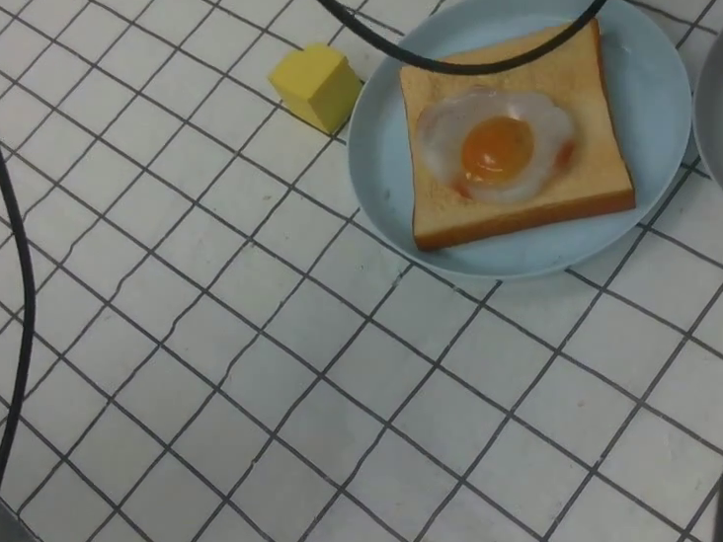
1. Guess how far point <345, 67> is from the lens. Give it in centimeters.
Depth: 52.7 cm.
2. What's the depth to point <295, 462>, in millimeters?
I'd estimate 455 mm.
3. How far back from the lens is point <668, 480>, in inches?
Point <668, 480> sits about 15.5 in away.
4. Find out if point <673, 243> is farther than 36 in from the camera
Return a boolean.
false
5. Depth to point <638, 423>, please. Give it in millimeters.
It's 409 mm away.
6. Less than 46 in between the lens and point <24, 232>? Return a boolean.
true
